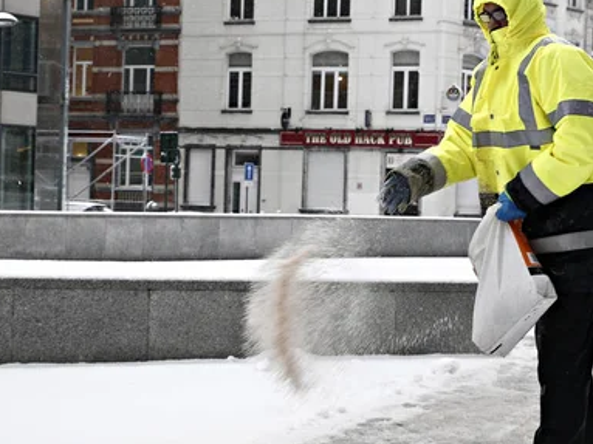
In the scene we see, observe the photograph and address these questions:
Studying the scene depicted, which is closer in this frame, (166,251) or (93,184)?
(166,251)

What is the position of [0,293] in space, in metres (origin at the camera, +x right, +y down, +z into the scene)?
(-1.95, 0.47, 8.09)

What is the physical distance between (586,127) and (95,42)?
43165 millimetres

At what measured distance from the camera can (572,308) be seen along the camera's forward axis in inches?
180

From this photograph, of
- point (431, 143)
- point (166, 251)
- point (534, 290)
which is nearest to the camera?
point (534, 290)

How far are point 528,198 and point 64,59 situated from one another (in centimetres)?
3314

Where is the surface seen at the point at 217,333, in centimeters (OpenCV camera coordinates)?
(-55, 78, 854)

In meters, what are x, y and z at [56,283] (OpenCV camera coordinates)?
(-1.60, 0.41, 8.17)

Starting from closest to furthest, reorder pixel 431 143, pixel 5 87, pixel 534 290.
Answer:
pixel 534 290
pixel 5 87
pixel 431 143

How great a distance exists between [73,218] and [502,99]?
1547cm

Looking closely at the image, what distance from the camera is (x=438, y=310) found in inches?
361

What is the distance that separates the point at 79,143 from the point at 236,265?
28.3 metres

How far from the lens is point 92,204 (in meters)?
35.6

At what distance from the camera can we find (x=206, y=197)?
43.8 m

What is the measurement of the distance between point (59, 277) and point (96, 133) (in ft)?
126

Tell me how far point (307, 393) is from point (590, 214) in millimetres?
3240

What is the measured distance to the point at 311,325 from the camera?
7831 mm

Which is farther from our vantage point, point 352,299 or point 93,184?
point 93,184

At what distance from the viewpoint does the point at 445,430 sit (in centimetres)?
631

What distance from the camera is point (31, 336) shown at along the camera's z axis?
8202 mm

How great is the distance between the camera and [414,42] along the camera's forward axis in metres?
41.6

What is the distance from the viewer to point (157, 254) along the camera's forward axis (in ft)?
66.5

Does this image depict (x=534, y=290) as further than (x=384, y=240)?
No
